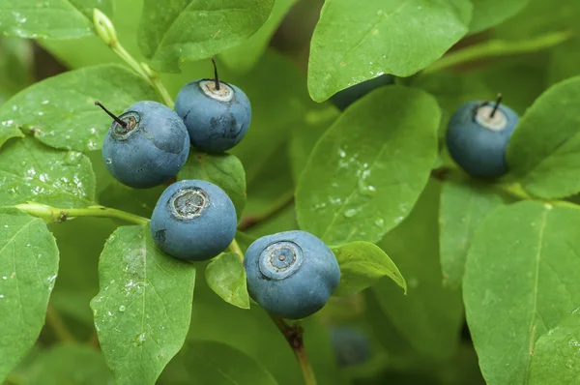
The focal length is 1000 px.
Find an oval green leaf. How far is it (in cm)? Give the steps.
Location: (369, 167)
Edge pixels: (317, 235), (425, 94)
Span in the image = √((425 − 317)² + (235 − 94)²) = 178 px
Real span ≈ 2.0 cm
Distance = focal length × real span / span in the image = 1000 × 2.0 / 178 = 11.2 cm
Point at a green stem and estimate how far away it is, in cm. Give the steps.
Location: (498, 50)
Edge pixels: (422, 72), (573, 35)
Span in the image = √((573 − 422)² + (72 − 35)²) = 155 px
Real span ≈ 2.2 cm
Distance = focal length × real span / span in the image = 1000 × 2.2 / 155 = 14.2 cm
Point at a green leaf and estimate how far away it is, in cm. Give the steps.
Location: (422, 284)
Edge pixels: (426, 188), (428, 356)
Span in the image = √((428 − 426)² + (356 − 188)²) = 168 px
Real span ≈ 2.3 cm
Distance = focal length × real span / span in the image = 1000 × 2.3 / 168 = 13.7 cm
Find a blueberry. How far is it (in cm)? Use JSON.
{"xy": [291, 274], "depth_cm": 9.5}
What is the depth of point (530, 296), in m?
0.104
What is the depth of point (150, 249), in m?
0.097
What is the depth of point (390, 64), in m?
0.103
